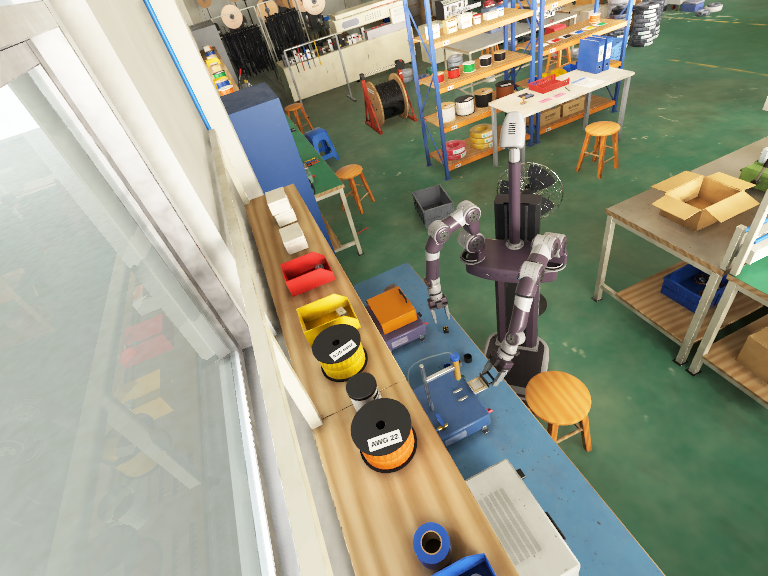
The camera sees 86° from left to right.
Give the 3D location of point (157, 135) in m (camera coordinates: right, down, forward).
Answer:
(-0.499, -0.336, 0.906)

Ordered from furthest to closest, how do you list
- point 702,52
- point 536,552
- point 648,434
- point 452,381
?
point 702,52 > point 648,434 > point 452,381 > point 536,552

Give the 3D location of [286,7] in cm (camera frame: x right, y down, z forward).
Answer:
(-303.7, -873.6, 1280.4)

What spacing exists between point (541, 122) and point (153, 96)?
5162mm

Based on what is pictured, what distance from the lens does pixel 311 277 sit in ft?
4.62

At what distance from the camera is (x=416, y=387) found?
1.87 m

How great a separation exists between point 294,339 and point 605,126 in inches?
168.28

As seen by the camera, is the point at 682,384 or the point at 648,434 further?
the point at 682,384

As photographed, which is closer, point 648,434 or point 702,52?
point 648,434

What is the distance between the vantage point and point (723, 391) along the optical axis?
96.50 inches

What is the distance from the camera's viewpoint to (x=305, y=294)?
56.07 inches

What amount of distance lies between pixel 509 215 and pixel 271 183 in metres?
1.69

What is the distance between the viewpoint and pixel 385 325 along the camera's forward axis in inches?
83.00

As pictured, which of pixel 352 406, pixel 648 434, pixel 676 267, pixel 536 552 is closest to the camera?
pixel 352 406

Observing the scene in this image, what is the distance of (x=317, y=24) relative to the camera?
10.89 meters

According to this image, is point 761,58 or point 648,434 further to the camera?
point 761,58

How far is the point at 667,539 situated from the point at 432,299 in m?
1.62

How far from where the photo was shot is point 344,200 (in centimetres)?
384.2

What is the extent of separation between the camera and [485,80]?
23.151 ft

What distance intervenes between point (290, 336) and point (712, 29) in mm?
9241

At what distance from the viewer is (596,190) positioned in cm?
421.7

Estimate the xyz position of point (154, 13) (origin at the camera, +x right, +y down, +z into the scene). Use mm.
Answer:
(-874, -1045, 1565)

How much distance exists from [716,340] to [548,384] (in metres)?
1.41
